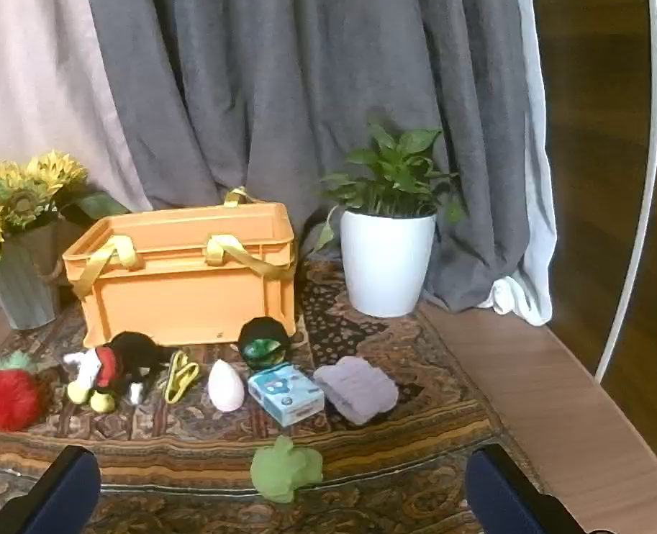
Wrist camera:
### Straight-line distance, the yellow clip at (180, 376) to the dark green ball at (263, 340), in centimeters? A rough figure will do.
10 cm

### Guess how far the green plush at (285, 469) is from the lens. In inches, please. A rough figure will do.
13 in

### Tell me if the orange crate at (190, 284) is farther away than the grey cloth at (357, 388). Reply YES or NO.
YES

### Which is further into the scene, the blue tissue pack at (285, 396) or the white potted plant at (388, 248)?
The white potted plant

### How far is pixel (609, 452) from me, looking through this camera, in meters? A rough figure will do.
0.39 m

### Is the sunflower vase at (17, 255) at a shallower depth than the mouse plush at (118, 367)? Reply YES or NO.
NO

